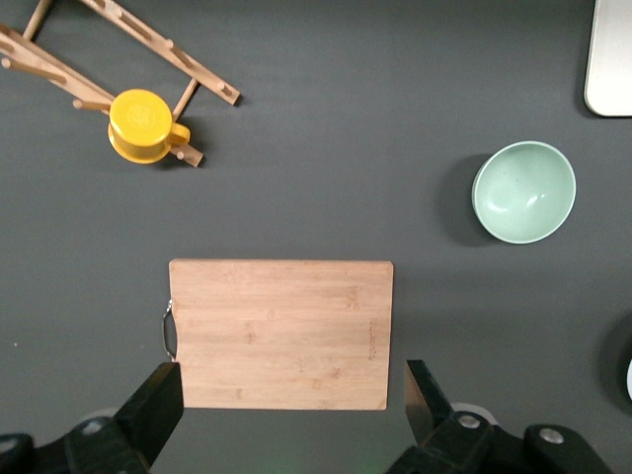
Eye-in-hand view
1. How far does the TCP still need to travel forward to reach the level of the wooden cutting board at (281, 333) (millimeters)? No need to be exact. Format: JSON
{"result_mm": 412}
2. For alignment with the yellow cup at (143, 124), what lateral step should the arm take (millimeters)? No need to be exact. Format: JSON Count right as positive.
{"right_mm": -194}
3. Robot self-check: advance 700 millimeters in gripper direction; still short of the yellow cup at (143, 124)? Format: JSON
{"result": false}
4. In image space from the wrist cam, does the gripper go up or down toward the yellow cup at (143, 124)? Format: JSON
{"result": "up"}
